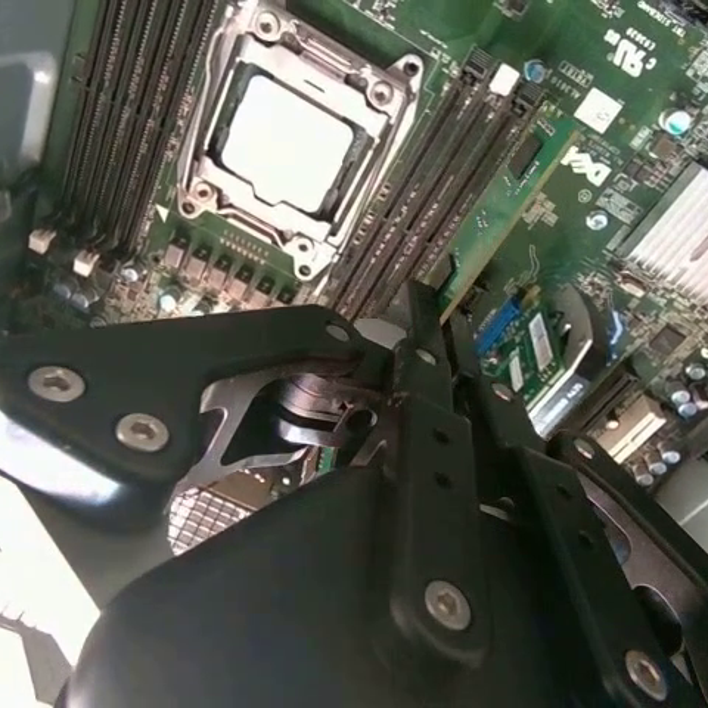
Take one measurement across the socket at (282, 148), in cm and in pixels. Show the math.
Physical size ~ 8.4 cm
Opposite edges: (242, 231), (336, 39)
Size in the image = sqrt((336 - 242)**2 + (231 - 39)**2) = 214 px
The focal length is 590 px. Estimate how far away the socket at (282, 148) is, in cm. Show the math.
Depth = focal length * physical size / size in the image = 590 * 8.4 / 214 = 23.2 cm
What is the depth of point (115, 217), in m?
0.25
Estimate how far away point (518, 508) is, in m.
0.10
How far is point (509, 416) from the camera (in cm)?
12.8
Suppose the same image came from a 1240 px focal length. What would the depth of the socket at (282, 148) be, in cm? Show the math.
Depth = focal length * physical size / size in the image = 1240 * 8.4 / 214 = 48.7 cm
